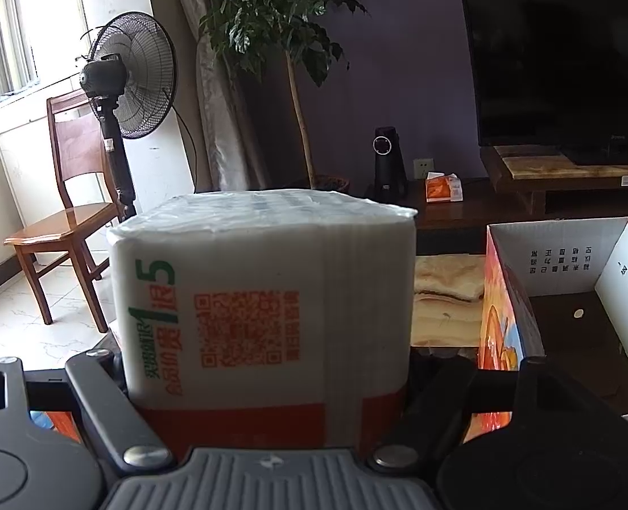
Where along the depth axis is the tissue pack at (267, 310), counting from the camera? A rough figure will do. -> approx. 8 cm
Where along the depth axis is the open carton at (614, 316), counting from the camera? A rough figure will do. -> approx. 43 cm
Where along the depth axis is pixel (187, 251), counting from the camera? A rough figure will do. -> approx. 8 cm
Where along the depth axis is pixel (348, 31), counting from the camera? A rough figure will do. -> approx. 149 cm
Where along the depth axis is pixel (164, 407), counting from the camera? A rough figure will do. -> approx. 8 cm
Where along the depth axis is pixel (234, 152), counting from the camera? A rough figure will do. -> approx. 151 cm
